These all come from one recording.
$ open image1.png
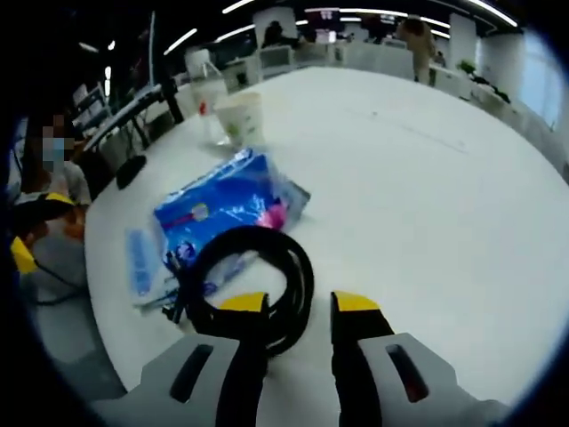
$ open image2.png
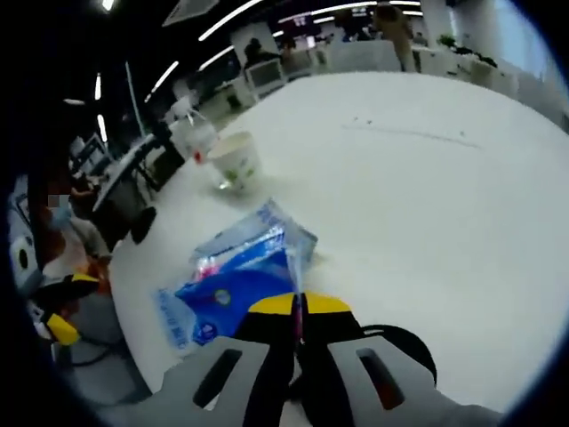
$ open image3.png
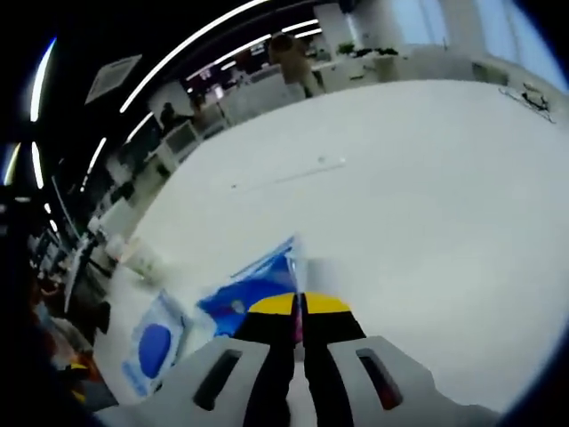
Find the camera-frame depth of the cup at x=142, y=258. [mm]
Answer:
About 248 millimetres.
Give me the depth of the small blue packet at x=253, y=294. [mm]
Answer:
Close to 150 millimetres.
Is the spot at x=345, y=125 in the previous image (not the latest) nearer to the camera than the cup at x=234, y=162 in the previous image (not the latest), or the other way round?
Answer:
the cup at x=234, y=162 in the previous image (not the latest)
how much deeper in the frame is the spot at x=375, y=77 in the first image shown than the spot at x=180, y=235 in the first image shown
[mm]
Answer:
Around 420 millimetres deeper.
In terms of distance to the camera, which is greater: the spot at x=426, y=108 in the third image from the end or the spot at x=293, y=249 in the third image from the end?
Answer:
Farther: the spot at x=426, y=108 in the third image from the end
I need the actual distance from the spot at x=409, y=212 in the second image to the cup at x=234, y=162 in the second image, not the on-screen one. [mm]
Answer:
Somewhere around 225 millimetres.
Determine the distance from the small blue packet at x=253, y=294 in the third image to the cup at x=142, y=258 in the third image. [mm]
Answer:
Best guess: 254 millimetres.
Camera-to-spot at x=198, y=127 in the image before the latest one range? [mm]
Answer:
Its depth is about 245 millimetres.
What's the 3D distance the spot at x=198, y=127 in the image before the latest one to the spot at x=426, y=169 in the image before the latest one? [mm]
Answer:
~337 millimetres
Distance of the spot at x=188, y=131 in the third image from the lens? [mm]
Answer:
1958 millimetres or so.
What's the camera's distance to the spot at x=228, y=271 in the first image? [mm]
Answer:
I'd say 146 millimetres.
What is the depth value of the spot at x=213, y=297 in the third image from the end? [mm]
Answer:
Maybe 138 millimetres.
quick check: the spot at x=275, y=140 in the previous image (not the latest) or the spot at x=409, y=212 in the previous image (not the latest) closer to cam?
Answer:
The spot at x=409, y=212 in the previous image (not the latest) is closer to the camera.
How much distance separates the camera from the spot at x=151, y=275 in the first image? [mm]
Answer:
The spot at x=151, y=275 in the first image sits about 144 millimetres away.
